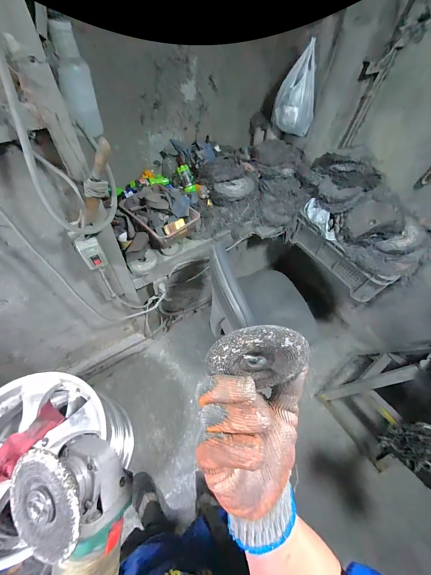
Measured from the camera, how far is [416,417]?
1.129 m

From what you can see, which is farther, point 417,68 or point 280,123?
point 280,123

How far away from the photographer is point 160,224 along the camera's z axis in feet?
3.113

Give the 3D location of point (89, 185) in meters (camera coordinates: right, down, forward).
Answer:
(-0.299, -0.243, 0.545)

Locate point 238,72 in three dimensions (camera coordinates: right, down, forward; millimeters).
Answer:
(97, -917, 981)

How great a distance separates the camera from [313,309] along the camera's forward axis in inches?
65.15

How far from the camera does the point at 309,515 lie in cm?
96.5

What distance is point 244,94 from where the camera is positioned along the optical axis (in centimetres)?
106.0

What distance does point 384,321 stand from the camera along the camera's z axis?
4.147 feet

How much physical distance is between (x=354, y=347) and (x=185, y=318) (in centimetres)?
103.4

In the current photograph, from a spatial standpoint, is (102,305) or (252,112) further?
(252,112)

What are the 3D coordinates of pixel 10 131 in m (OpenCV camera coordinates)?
(-0.398, -0.303, 0.445)

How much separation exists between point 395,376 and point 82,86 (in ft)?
4.758

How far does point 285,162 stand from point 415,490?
1.594 metres

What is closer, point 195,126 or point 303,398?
point 195,126

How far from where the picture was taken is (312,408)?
1.206 meters

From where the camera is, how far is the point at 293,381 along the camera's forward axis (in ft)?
0.753

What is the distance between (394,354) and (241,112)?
1373mm

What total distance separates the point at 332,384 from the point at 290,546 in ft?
4.028

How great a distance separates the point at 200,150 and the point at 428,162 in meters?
0.903

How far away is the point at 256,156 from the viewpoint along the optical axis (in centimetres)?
105.0
